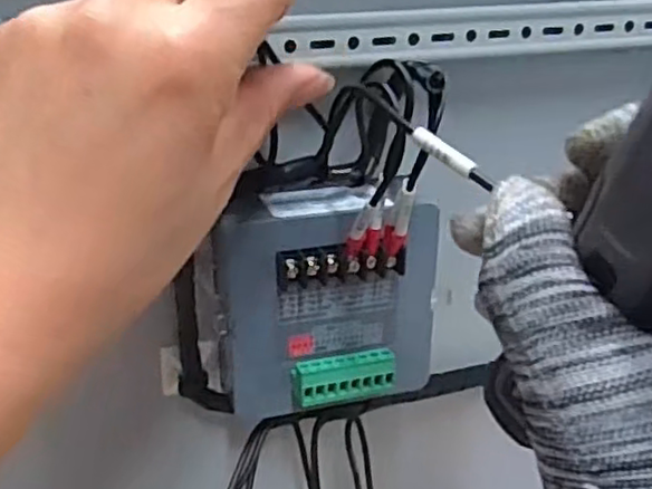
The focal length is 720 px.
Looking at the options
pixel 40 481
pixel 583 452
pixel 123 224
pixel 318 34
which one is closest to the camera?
pixel 583 452

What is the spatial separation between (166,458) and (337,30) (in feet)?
0.68

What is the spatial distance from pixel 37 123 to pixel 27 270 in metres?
0.04

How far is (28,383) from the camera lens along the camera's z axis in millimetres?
192

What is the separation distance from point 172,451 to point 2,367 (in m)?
0.17

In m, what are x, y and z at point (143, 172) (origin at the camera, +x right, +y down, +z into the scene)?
(-0.047, -0.019, 0.184)

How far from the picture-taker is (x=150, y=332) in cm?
31.2

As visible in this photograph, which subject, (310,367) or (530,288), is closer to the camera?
(530,288)

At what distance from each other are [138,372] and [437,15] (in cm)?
19.5

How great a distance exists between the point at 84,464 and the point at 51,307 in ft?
0.52

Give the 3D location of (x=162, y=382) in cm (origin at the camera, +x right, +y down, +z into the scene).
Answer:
(-7.3, 6.2, 32.0)

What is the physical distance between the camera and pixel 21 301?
18.3 centimetres

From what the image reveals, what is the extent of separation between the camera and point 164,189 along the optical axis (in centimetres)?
18.9

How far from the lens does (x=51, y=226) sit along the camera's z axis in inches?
7.20

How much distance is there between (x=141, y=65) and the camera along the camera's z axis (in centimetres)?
18.1

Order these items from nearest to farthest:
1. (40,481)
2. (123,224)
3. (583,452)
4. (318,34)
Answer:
(583,452), (123,224), (318,34), (40,481)

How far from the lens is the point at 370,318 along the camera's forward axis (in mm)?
311

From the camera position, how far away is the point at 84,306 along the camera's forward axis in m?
0.19

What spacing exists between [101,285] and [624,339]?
5.11 inches

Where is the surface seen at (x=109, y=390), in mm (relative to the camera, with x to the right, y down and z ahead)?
(-93, 63, 308)

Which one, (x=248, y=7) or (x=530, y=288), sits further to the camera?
(x=248, y=7)

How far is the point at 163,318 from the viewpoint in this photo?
31.3 cm

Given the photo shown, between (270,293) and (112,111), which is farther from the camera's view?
(270,293)
